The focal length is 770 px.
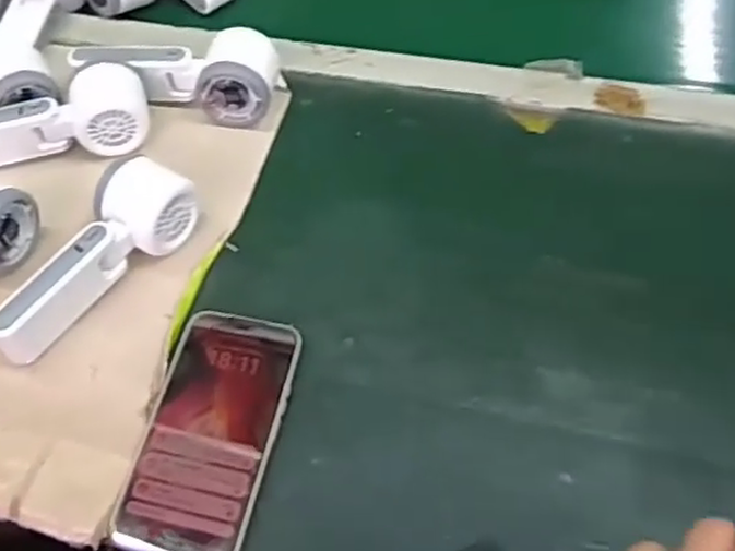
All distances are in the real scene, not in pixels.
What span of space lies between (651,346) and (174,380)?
298 mm

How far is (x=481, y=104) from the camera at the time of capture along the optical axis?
63.4 cm

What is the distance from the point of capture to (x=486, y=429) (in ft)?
1.550

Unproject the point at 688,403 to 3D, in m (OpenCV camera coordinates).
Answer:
(0.188, 0.077, 0.484)

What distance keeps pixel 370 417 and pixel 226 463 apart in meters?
0.094

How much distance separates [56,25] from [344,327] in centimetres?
40.8

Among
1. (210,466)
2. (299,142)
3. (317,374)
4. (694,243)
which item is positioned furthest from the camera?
(299,142)

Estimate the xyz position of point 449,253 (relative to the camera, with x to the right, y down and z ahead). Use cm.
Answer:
(5.4, -1.4, 54.6)

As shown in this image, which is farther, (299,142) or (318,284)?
(299,142)

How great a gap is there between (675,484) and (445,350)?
0.149 meters

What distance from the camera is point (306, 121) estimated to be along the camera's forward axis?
24.54 inches

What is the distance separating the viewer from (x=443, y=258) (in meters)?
0.544

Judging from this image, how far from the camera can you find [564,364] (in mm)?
498

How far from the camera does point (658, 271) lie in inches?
21.11

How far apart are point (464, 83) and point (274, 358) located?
298mm

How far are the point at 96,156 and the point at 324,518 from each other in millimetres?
340

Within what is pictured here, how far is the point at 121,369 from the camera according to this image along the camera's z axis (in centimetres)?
47.9

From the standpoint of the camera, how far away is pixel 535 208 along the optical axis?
57.1 centimetres

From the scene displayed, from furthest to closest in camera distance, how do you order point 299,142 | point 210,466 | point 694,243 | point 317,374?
point 299,142 → point 694,243 → point 317,374 → point 210,466

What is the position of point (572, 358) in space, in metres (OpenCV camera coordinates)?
(0.125, 0.053, 0.500)

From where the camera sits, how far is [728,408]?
0.484 metres

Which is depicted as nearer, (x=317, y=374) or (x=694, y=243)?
(x=317, y=374)

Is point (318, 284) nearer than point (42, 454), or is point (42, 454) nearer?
point (42, 454)
